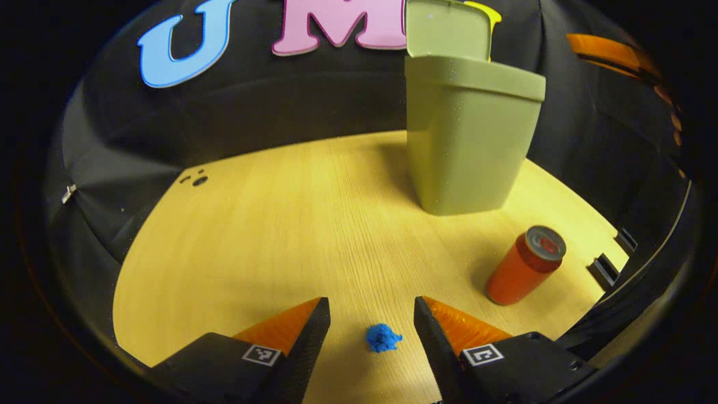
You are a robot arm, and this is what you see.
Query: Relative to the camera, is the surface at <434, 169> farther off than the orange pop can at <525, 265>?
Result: yes
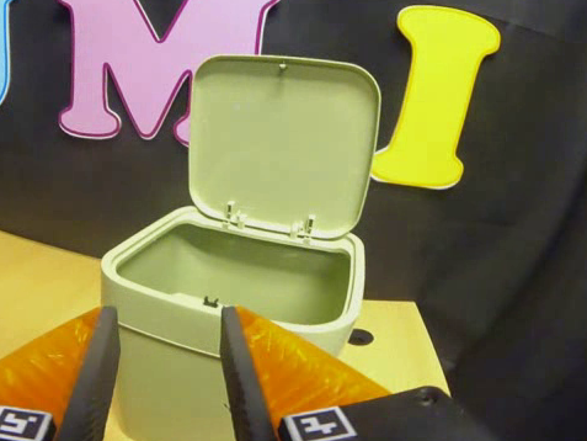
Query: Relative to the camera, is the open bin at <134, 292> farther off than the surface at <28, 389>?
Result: yes
